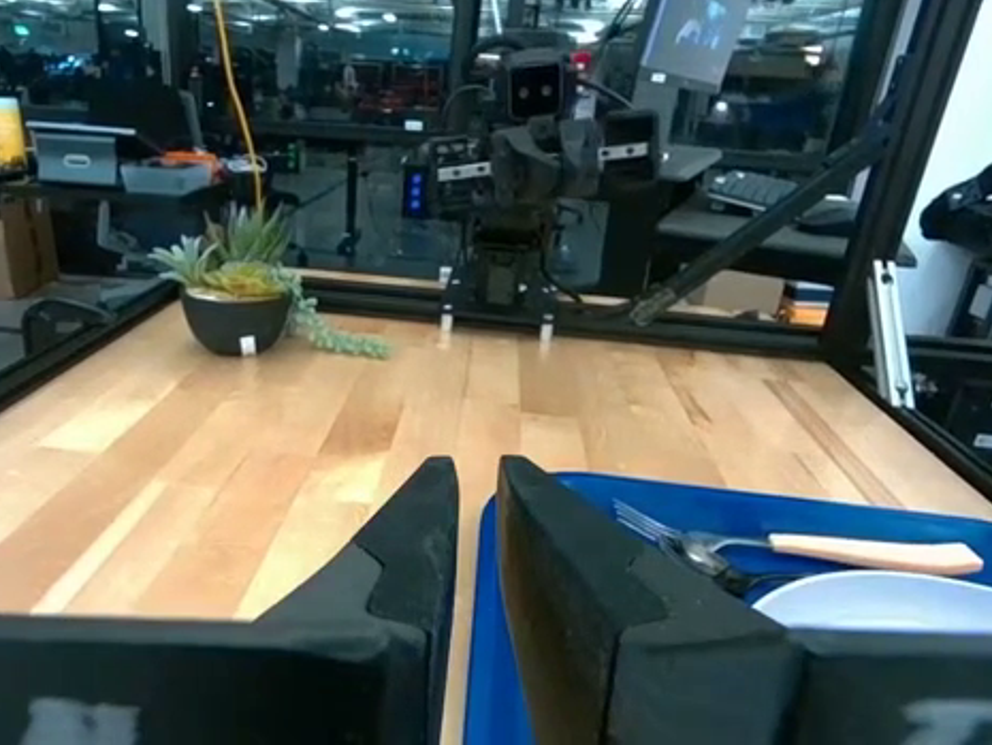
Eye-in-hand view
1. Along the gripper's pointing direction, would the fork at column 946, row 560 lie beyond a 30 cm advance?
no
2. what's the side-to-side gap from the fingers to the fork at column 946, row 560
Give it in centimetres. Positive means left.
-30
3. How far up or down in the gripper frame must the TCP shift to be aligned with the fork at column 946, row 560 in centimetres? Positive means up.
-18
